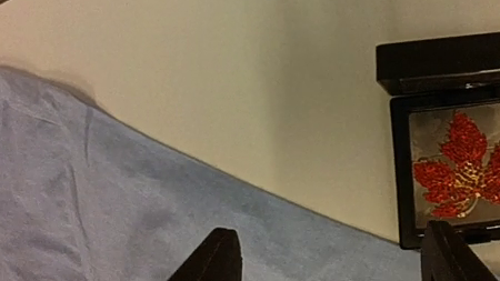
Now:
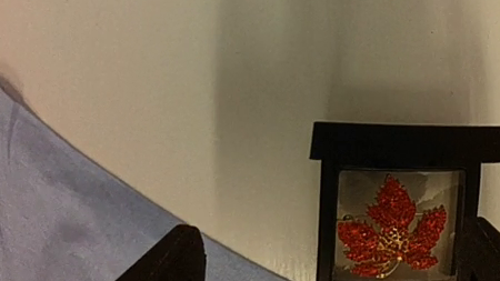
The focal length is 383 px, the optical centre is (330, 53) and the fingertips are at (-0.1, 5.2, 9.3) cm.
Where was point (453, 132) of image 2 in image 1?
out of view
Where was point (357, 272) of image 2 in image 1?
[437, 214]
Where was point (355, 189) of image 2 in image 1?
[425, 129]
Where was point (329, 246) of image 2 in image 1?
[407, 190]
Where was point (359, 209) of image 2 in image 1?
[432, 148]
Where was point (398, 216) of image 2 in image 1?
[470, 149]
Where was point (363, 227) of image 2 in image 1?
[438, 165]
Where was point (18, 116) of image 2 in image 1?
[92, 118]
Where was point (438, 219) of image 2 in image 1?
out of view
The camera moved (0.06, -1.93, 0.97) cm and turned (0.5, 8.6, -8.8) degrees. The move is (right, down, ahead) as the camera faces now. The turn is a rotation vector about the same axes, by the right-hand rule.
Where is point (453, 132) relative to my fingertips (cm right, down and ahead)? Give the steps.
In image 1: out of view, so can't triangulate
Depth ≈ 10.1 cm
Right of the camera ≈ 3.4 cm
Down from the camera ≈ 2.2 cm
Offset = (right, down, depth) - fingertips = (3.4, 2.2, 10.1) - (-0.1, 5.2, 9.3) = (3.5, -3.0, 0.8) cm
Between the fingers? no
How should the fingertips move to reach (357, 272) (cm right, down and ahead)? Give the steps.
In image 1: (437, 214)
Lens distortion: too large to triangulate
Depth ≈ 14.9 cm
Right of the camera ≈ 1.2 cm
Down from the camera ≈ 9.7 cm
Offset = (right, down, depth) - fingertips = (1.2, 9.7, 14.9) - (-0.1, 5.2, 9.3) = (1.3, 4.5, 5.6) cm
Between the fingers? no
